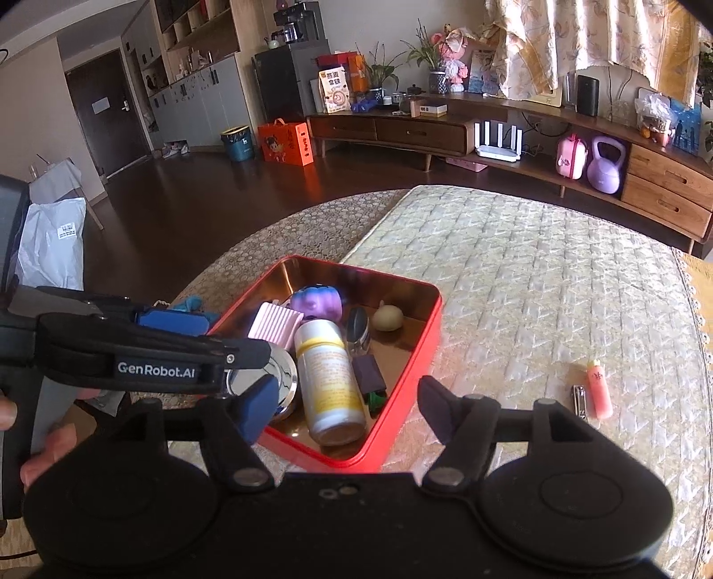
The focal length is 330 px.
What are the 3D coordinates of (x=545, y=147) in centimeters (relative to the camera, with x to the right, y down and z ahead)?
(109.0, -87.7, 147.0)

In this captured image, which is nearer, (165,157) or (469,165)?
(469,165)

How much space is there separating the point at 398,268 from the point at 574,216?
34.4 cm

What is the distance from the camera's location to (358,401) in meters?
0.245

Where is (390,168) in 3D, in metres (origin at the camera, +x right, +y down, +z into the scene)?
(0.251, -0.844, 1.933)

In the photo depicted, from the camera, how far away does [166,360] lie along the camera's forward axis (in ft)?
0.417

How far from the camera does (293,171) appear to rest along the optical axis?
2172 mm

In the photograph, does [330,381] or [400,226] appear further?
[400,226]

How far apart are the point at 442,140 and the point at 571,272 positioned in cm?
150.3

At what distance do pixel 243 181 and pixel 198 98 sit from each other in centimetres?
158.8

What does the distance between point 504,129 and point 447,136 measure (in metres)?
0.326

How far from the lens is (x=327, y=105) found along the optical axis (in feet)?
6.384

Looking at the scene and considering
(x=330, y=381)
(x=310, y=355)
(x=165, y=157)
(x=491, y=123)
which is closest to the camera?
(x=330, y=381)

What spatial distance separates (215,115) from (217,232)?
189.7cm

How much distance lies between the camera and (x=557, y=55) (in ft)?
3.341

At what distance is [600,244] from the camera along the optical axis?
0.406m

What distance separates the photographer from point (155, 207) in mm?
2297

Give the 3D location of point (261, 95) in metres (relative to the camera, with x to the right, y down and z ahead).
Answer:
(-0.707, -1.669, 2.211)

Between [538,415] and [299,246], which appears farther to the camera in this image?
[299,246]

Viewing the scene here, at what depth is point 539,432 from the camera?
0.223 feet

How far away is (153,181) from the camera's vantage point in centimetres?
297.1

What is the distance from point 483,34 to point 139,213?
2.792m

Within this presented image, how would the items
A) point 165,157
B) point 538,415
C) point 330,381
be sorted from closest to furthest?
point 538,415 < point 330,381 < point 165,157
